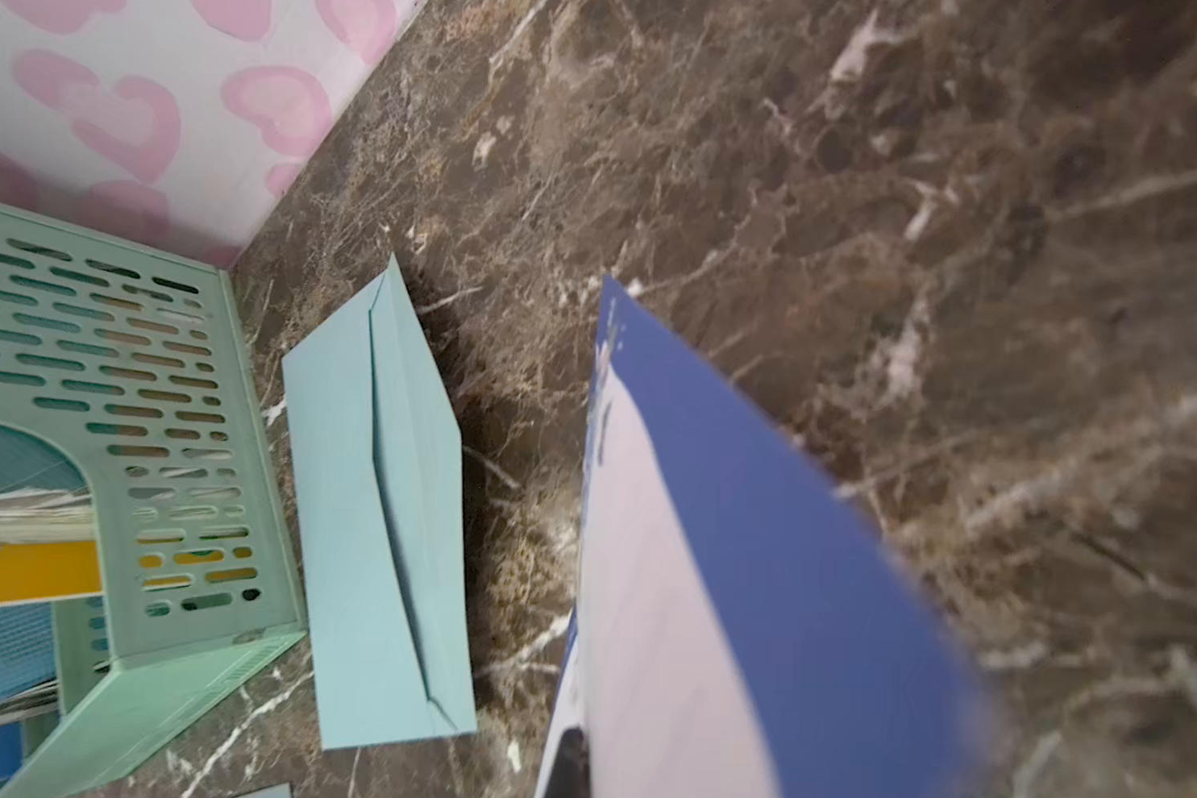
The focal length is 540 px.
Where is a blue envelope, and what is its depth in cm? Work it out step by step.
Location: (368, 408)
Opposite edges: (359, 292), (405, 739)
Size in pixels = √((405 − 359)² + (739 − 292)²) = 449 px
Physical size ≈ 21.9 cm
Depth = focal length × physical size / size in pixels = 540 × 21.9 / 449 = 26.3 cm
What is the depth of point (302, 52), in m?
0.320
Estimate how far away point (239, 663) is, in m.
0.316
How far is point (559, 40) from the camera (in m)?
0.233
